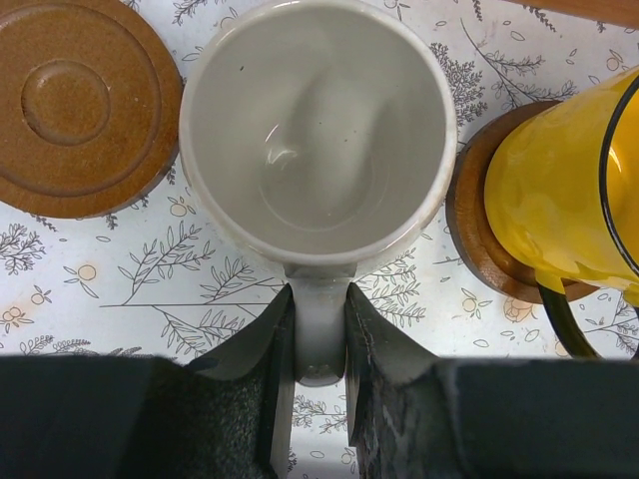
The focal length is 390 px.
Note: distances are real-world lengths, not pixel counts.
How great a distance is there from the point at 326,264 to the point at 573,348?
0.412 ft

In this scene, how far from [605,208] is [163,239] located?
18.7 centimetres

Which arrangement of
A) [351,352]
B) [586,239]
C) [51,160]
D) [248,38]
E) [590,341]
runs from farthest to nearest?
[590,341], [51,160], [586,239], [248,38], [351,352]

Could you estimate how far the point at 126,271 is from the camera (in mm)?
198

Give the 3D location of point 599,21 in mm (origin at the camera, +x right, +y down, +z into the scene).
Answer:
(154, -124, 215)

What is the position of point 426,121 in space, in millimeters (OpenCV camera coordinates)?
(32, -38, 119)

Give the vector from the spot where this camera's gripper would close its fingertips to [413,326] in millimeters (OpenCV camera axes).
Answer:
(50, 27, 65)

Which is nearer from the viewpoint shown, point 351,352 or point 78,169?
point 351,352

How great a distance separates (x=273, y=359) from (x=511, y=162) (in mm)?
148

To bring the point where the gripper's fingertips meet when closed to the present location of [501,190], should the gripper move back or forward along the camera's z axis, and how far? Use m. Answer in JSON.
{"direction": "forward", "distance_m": 0.033}

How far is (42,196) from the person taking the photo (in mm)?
182

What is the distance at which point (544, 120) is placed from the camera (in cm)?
16.8

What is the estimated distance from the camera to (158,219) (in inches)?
7.80

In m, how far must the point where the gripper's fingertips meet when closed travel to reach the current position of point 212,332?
0.084

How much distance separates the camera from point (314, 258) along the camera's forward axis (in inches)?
4.29

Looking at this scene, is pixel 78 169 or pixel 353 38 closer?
pixel 353 38

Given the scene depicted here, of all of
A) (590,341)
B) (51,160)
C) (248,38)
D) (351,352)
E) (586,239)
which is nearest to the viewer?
(351,352)

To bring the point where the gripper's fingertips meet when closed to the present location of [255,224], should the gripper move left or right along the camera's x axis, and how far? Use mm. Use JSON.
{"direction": "left", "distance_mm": 21}

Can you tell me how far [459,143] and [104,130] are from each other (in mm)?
181

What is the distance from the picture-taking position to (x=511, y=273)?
207mm

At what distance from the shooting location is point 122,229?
0.645 feet

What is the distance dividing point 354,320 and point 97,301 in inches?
6.12

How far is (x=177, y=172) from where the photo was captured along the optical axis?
7.79 inches

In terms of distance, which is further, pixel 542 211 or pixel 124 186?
pixel 124 186

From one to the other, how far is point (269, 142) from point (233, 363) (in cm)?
10.4

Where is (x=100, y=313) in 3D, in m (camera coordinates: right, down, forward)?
(-0.114, 0.036, 0.198)

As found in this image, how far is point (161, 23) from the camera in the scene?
193 mm
